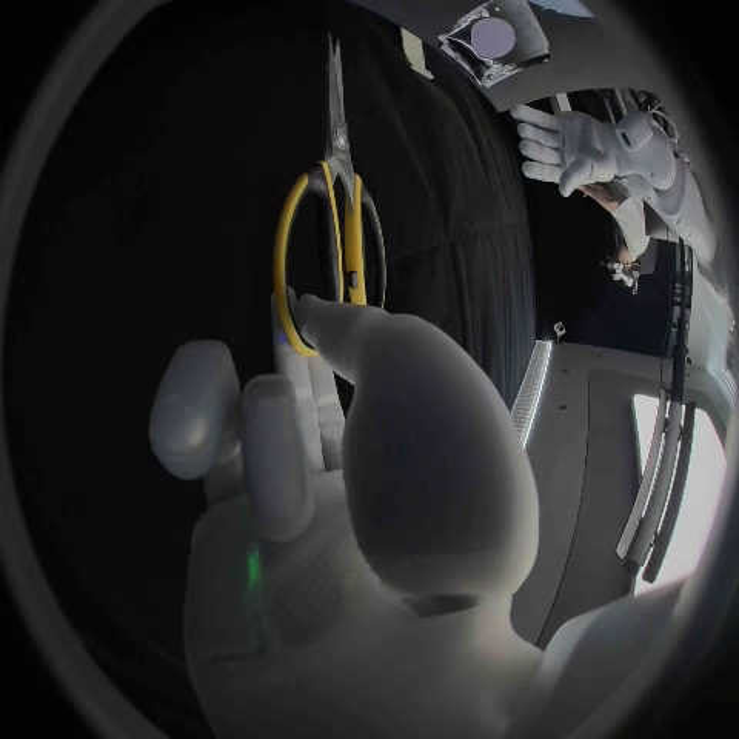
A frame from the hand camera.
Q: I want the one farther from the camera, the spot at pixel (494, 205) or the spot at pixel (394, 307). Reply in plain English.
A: Probably the spot at pixel (494, 205).
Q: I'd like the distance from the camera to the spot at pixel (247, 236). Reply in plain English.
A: The depth is 325 millimetres.
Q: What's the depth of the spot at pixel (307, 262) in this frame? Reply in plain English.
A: Around 390 millimetres.
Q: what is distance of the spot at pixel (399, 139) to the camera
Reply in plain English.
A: Its depth is about 519 millimetres.
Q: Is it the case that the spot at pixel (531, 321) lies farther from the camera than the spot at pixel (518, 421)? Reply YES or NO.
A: YES
